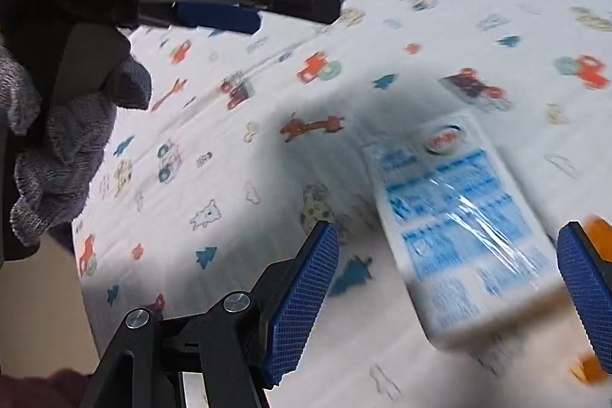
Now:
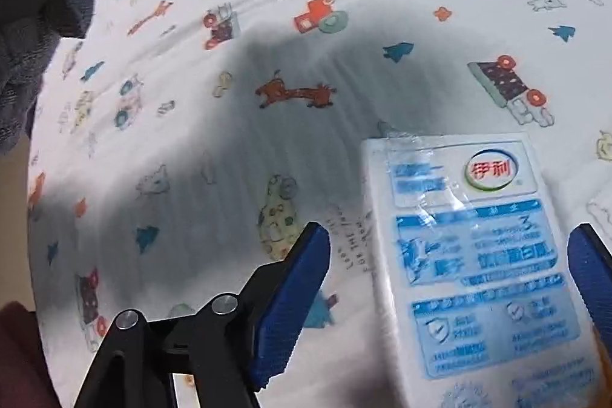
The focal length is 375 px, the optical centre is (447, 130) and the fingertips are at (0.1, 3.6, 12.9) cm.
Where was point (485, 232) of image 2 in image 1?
[447, 182]
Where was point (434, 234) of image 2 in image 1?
[412, 191]
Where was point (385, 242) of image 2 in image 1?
[384, 207]
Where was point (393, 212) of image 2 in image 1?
[383, 185]
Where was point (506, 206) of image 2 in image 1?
[459, 161]
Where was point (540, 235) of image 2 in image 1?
[488, 175]
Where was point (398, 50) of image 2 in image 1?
[383, 81]
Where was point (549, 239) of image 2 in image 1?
[496, 175]
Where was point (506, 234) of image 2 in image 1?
[462, 179]
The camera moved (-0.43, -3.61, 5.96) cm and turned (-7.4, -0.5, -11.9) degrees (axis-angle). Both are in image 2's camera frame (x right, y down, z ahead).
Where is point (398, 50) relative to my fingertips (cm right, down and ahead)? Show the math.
Match in image 1: (383, 81)
Lens distortion: small
Without the rotation = (383, 81) rotated by (7.4, 0.5, 11.9) degrees = (401, 19)
Parallax in y = 19 - 50 = -31 px
Pixels from centre = 19 - 130 = -111 px
Depth = (focal length * move down - pixels from centre * move ahead) / parallax = (375 * (-3.61) - (-111) * 5.96) / (-31) = (-1353.75 - (-661.56)) / (-31) = -692.19 / (-31) = 22.3 cm
Right of the camera = (x - centre x) * depth / focal length = (398 - 447) * 22.3 / 375 = -2.9 cm
Down from the camera = (y - centre y) * depth / focal length = (50 - 130) * 22.3 / 375 = -4.8 cm
Offset = (right, down, depth) - fingertips = (-2.9, -4.8, 22.3) - (0.1, 3.6, 12.9) = (-3.0, -8.4, 9.4) cm
Between the fingers? no
